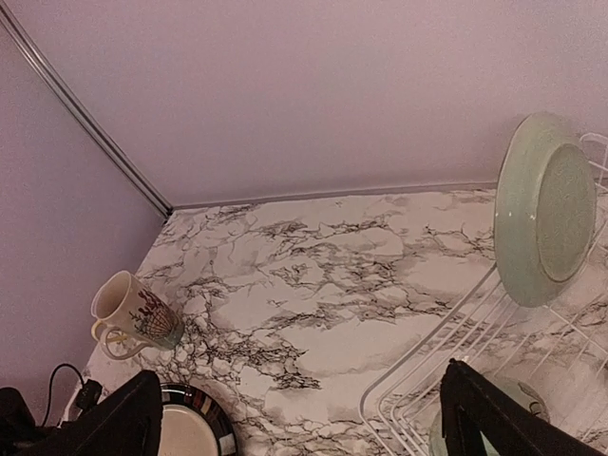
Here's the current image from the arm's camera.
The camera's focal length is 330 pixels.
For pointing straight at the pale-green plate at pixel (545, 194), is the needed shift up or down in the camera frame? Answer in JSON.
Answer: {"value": "up"}
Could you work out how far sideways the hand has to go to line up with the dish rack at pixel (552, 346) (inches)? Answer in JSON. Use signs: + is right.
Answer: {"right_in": 10.9}
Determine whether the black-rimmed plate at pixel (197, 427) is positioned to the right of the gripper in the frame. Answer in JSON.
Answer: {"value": false}
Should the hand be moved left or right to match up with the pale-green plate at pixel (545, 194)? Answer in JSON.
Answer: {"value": "right"}
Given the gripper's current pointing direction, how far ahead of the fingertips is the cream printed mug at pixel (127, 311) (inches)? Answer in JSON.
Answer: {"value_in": 10.8}
